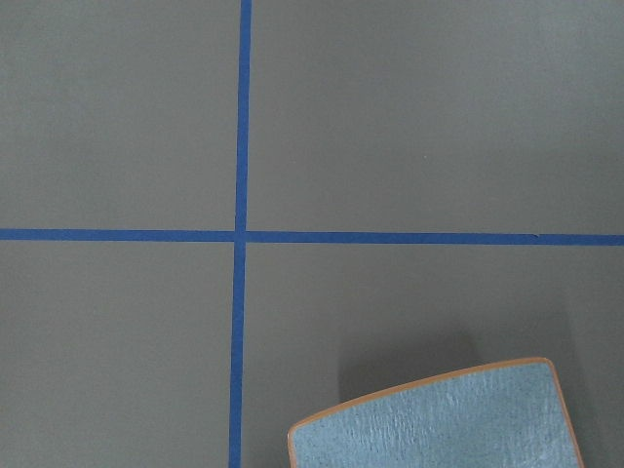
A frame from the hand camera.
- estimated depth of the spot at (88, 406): 0.384 m
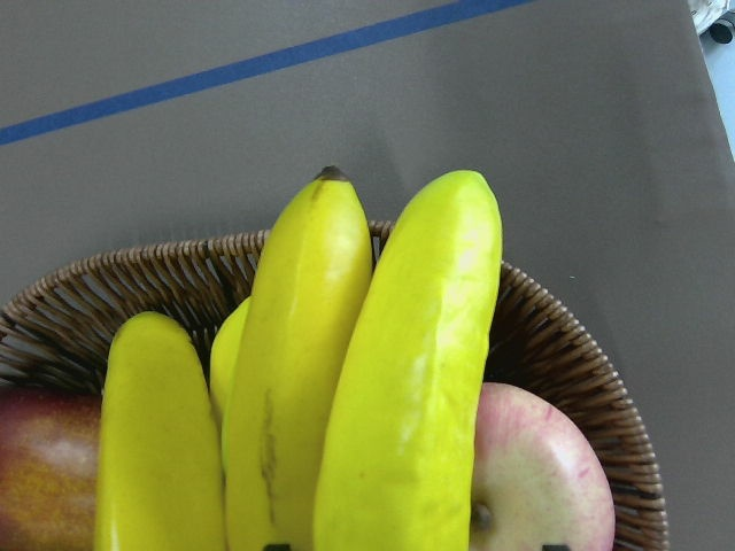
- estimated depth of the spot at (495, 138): 0.252 m
